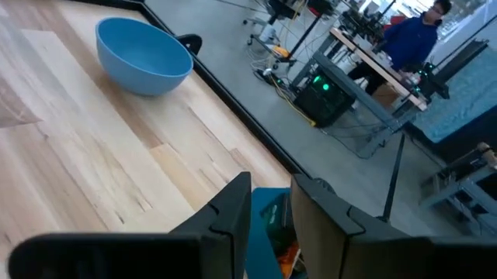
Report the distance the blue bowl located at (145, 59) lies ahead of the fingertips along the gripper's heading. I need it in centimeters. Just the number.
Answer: 39.7
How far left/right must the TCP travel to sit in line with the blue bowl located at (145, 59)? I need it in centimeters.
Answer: left by 20.4
